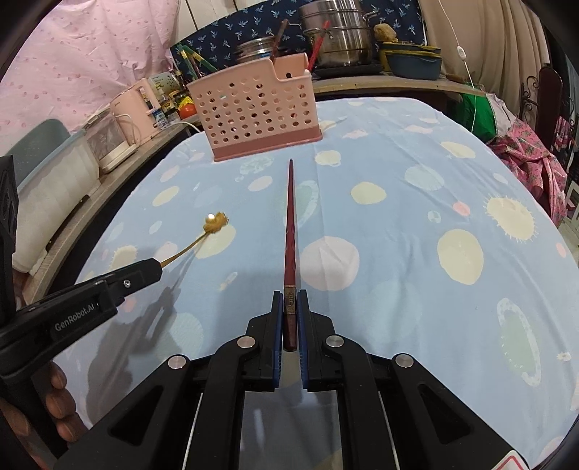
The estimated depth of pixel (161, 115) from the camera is 29 in.
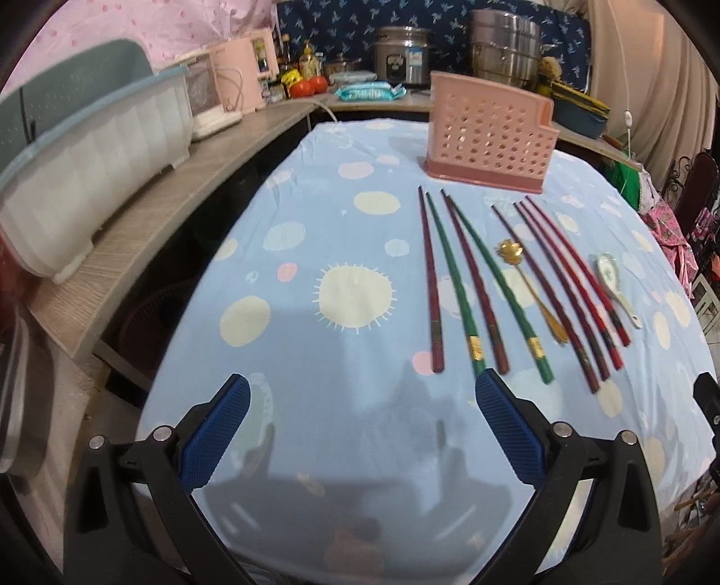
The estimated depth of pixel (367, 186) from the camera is 13 in.
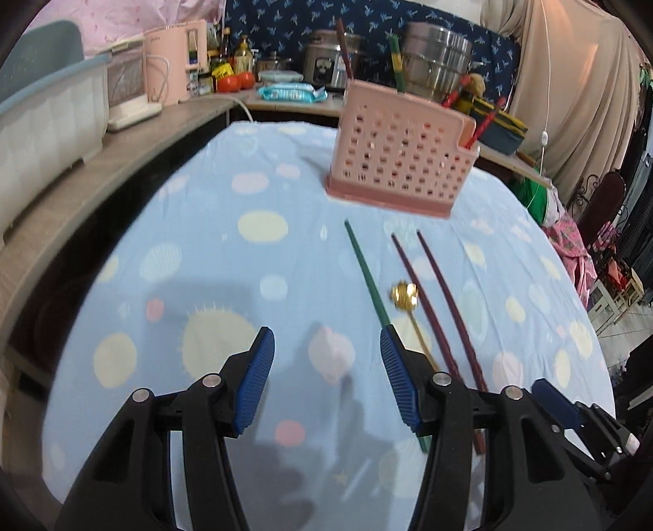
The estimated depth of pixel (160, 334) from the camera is 6 in.
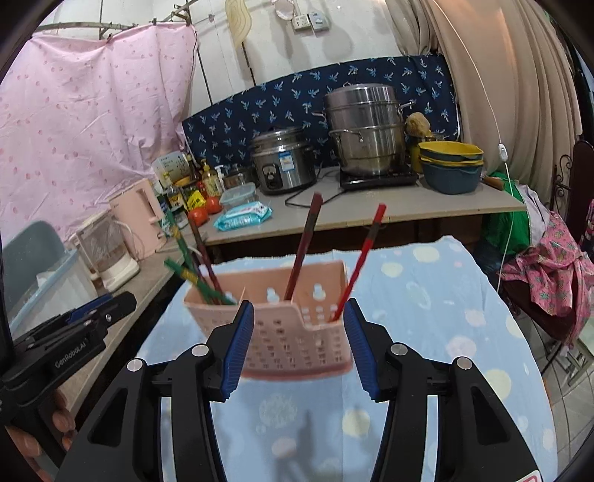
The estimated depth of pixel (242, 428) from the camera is 9 in.
